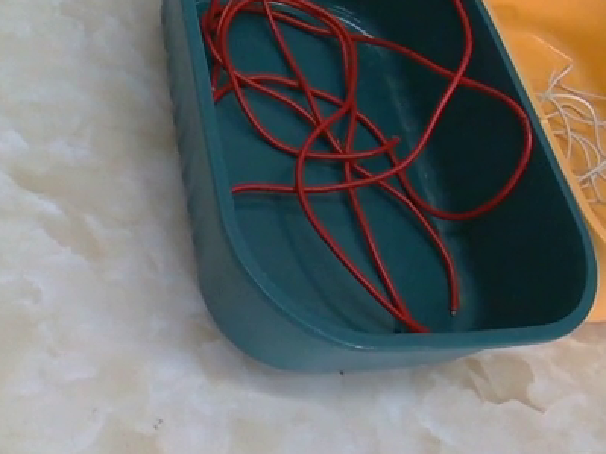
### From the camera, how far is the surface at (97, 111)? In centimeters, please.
about 27 cm

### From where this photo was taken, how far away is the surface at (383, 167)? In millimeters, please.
about 320 mm

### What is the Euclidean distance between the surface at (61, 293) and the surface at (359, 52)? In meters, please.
about 0.22 m

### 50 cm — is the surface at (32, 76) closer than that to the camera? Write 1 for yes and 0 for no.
1

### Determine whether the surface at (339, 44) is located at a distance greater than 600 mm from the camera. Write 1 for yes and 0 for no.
0

